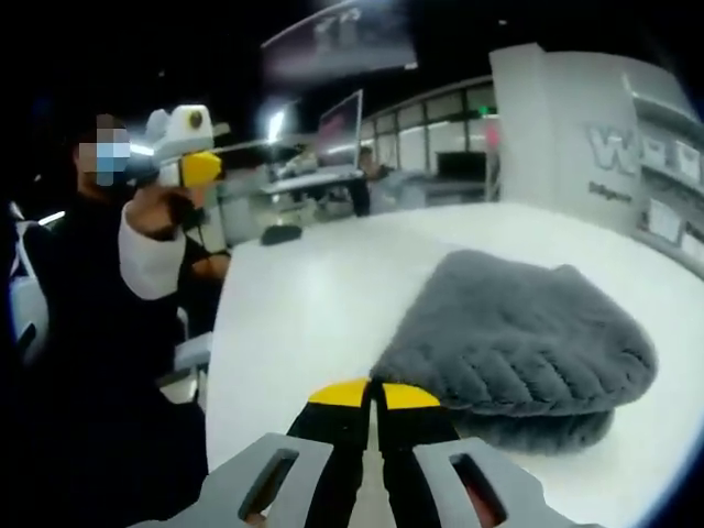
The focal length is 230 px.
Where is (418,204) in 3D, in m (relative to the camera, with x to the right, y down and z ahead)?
(0.512, -0.679, 2.186)

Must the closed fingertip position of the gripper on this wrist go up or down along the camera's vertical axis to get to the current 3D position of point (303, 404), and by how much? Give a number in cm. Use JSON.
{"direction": "down", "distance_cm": 3.5}

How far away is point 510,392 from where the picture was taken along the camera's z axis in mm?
92

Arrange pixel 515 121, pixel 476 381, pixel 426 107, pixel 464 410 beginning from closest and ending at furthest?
pixel 476 381 → pixel 464 410 → pixel 515 121 → pixel 426 107

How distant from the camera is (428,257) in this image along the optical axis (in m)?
0.361

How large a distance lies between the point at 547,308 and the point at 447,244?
297 mm

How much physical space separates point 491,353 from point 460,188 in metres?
2.634

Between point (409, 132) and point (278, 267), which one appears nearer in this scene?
point (278, 267)

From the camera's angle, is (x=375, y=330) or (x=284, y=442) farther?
(x=375, y=330)

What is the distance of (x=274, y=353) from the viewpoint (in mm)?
187

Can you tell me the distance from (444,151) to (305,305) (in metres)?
4.422

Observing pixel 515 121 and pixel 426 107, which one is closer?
pixel 515 121

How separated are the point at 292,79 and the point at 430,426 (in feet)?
3.050

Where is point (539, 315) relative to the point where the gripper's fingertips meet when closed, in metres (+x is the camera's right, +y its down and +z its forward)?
(0.109, -0.026, 0.001)

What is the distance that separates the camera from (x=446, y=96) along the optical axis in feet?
10.353

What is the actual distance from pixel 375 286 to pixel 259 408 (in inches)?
7.71

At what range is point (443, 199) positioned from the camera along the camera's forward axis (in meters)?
2.263

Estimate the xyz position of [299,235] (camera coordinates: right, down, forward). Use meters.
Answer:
(-0.152, -0.086, 0.515)

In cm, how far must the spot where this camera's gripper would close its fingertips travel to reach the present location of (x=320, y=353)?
7.8

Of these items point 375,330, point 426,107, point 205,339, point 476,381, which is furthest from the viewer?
point 426,107

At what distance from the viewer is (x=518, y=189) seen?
211.6cm

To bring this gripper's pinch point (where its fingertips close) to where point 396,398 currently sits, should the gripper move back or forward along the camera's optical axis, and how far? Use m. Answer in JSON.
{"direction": "back", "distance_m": 0.039}

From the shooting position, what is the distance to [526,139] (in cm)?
179.1

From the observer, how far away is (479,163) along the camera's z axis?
264.6cm

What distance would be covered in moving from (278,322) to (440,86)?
183.52 inches

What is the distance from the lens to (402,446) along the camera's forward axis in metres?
0.060

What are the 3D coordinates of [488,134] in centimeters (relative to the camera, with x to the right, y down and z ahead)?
(142.4, -161.2, 209.3)
